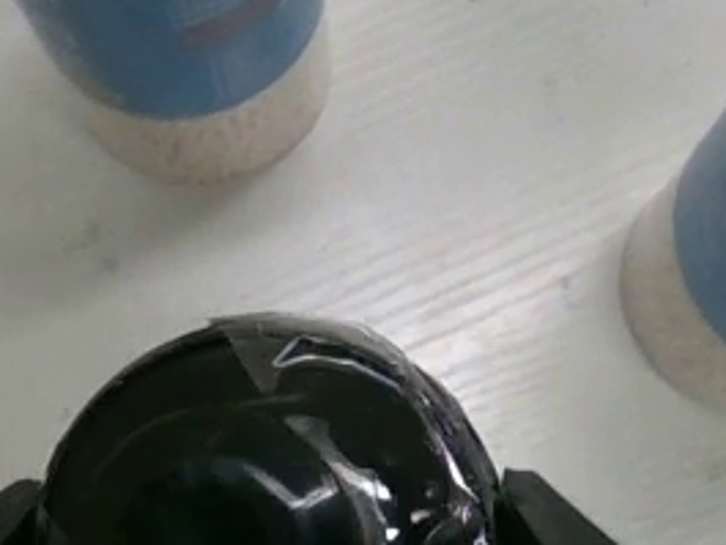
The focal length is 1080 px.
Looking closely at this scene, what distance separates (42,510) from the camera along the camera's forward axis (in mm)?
125

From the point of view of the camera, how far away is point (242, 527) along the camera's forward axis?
11.5cm

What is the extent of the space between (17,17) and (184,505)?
0.179 metres

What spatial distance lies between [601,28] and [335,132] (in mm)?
67

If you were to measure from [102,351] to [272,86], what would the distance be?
0.072 meters

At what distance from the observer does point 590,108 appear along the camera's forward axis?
25.3 cm

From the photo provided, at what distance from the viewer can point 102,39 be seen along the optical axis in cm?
18.0

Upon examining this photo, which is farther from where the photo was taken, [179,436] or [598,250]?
[598,250]

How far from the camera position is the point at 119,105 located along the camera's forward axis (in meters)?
0.208

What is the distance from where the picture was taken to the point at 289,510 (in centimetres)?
11.6

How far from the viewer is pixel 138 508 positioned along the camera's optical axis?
0.384ft

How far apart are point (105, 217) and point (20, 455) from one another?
5.7cm

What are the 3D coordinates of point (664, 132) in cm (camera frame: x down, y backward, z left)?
(-3.1, -25.2, -6.8)

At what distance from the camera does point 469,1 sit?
0.260 meters

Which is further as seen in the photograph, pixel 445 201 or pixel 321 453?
pixel 445 201

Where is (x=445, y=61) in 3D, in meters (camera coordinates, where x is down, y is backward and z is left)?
(-0.048, -0.256, -0.019)

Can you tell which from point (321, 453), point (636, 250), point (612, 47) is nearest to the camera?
point (321, 453)

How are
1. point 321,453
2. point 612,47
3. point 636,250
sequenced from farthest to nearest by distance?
1. point 612,47
2. point 636,250
3. point 321,453

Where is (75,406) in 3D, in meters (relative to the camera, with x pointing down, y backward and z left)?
(0.030, -0.235, 0.064)

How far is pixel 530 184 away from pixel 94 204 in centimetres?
9.9

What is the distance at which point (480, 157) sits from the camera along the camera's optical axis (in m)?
0.250

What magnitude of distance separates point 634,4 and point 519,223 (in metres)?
0.060
